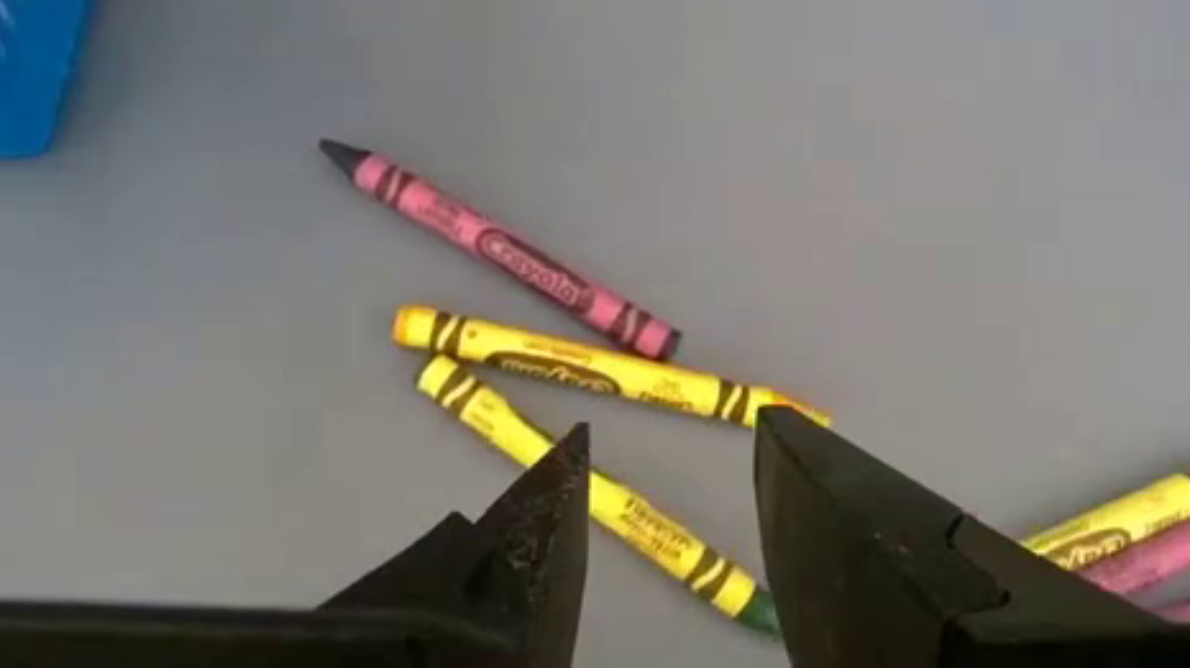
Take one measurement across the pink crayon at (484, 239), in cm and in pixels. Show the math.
Physical span ≈ 9.2 cm
Edges: (321, 141), (672, 351)
Apparent span = sqrt((672 - 321)^2 + (351 - 141)^2) = 409 px
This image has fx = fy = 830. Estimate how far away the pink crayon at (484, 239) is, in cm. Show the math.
Distance = focal length * physical span / apparent span = 830 * 9.2 / 409 = 18.7 cm
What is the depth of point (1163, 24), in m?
0.224
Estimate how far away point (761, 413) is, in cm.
10.5
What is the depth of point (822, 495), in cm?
7.9
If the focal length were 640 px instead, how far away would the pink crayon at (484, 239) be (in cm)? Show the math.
Distance = focal length * physical span / apparent span = 640 * 9.2 / 409 = 14.4 cm
